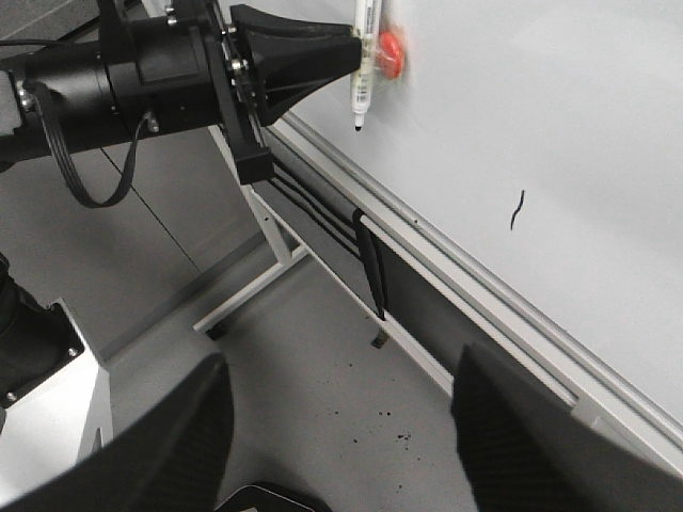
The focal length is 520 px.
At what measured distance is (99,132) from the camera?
10.92 inches

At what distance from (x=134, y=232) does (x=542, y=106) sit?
1.086 m

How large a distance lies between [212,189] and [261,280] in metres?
0.293

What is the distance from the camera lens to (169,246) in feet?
4.190

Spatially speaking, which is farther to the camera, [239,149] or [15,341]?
[15,341]

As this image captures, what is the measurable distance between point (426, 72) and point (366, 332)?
3.591 ft

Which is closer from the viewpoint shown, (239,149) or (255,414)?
(239,149)

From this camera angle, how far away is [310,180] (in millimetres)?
674

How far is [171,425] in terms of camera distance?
8.2cm

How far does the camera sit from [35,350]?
0.494m

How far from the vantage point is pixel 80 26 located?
83.1 centimetres

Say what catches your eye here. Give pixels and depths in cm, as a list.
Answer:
- floor (319, 373): 132.2 cm

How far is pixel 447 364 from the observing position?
74.9 centimetres

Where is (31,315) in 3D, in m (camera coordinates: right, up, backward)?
(-0.291, -0.065, -0.488)

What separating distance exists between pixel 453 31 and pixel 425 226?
209 mm

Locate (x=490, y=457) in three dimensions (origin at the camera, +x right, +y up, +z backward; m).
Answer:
(0.026, -0.038, -0.094)

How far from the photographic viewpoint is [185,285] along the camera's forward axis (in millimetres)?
1407

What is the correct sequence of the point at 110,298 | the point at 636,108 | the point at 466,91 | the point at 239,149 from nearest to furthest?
the point at 636,108 → the point at 239,149 → the point at 466,91 → the point at 110,298
